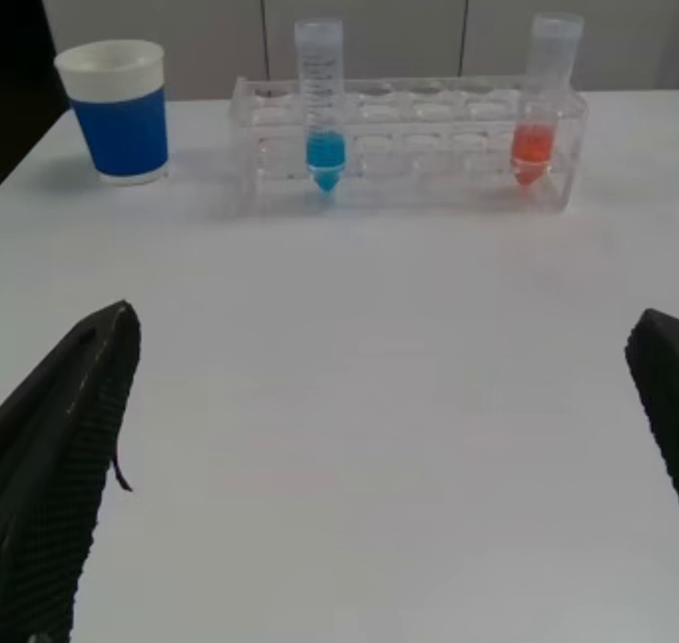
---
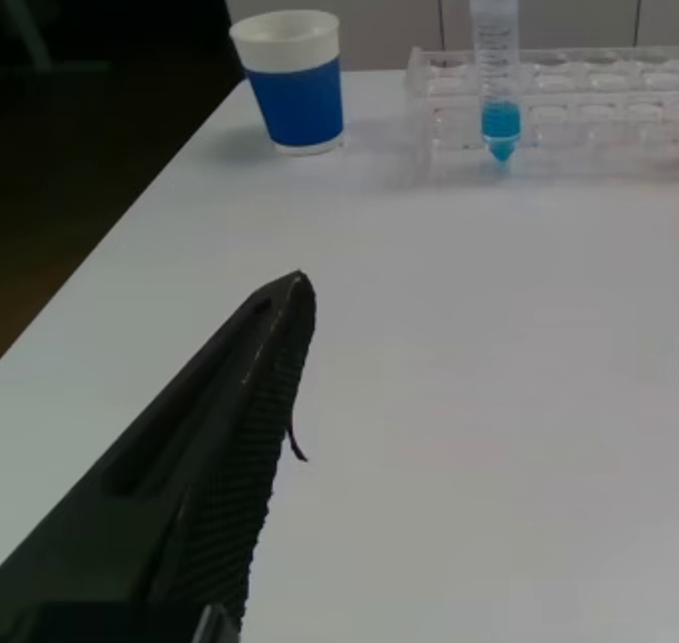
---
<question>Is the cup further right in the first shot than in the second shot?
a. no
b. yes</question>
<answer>a.</answer>
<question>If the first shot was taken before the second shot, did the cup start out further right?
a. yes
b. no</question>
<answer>b.</answer>
